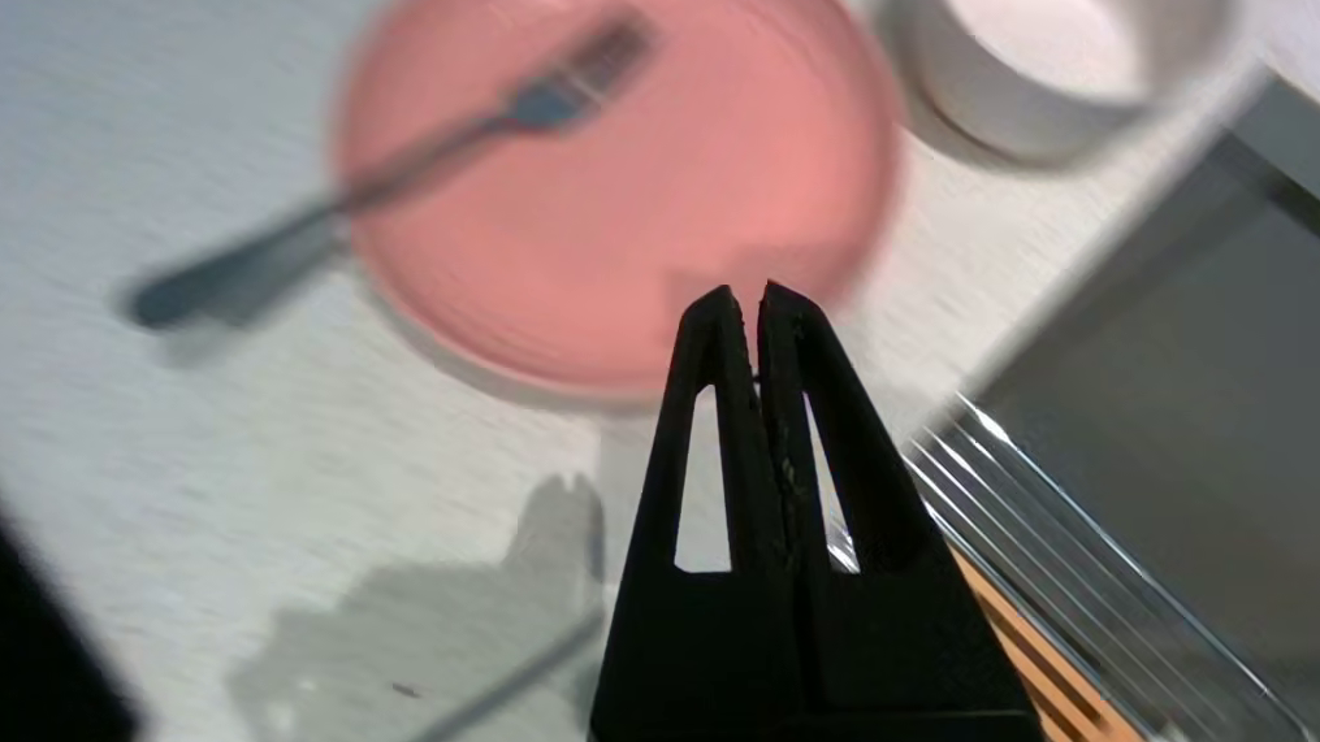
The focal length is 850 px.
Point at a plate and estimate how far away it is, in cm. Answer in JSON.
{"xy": [620, 147], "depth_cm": 31.1}
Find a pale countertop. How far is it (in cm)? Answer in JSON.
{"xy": [111, 25], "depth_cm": 33.2}
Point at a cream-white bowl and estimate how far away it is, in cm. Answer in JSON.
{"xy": [1069, 12], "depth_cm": 33.4}
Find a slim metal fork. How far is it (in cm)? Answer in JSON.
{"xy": [398, 173], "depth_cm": 30.3}
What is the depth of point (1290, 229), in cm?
39.6
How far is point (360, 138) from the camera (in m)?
0.305
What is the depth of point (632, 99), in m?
0.317
